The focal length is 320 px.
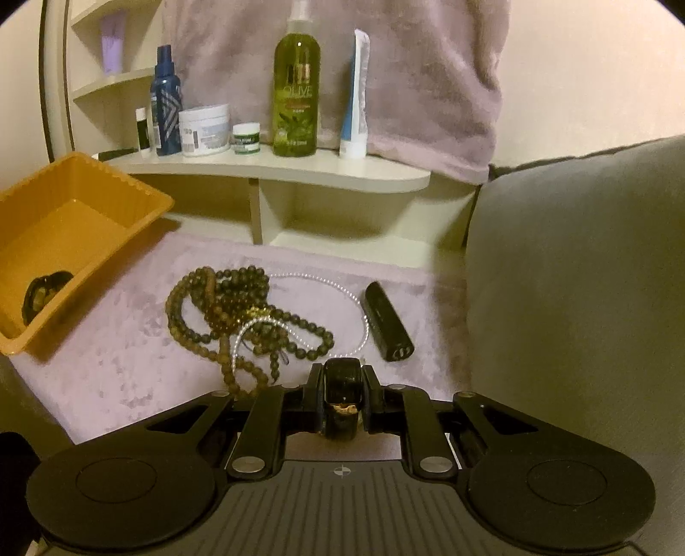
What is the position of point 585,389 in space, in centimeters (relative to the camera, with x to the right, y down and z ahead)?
(11.1, 4.4, 10.9)

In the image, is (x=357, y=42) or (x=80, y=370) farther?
(x=357, y=42)

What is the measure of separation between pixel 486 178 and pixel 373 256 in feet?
0.53

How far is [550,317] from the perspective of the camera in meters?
0.14

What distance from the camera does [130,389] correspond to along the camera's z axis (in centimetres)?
19.9

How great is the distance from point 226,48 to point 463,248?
0.40 metres

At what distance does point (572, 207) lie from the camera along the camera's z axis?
0.485 ft

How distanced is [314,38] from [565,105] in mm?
304

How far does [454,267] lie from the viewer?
1.187ft

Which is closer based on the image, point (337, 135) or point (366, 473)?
point (366, 473)

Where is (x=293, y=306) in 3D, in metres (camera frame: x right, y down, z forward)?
(-0.043, 0.012, 0.286)

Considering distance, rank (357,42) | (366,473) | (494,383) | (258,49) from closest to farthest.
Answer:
1. (366,473)
2. (494,383)
3. (357,42)
4. (258,49)

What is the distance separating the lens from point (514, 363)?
0.549 feet

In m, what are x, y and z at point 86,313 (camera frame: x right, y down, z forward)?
(-0.264, 0.021, 0.254)

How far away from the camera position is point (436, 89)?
27.5 centimetres

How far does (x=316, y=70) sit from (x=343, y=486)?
13.65 inches

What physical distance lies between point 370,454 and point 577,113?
1.426 ft

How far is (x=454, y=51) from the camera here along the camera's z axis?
9.60 inches

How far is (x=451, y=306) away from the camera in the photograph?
29.4 cm

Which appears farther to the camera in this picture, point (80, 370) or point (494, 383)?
point (80, 370)

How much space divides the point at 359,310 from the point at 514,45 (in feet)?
1.17

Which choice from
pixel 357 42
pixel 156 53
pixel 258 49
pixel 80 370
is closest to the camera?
pixel 80 370

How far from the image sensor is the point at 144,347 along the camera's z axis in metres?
0.23
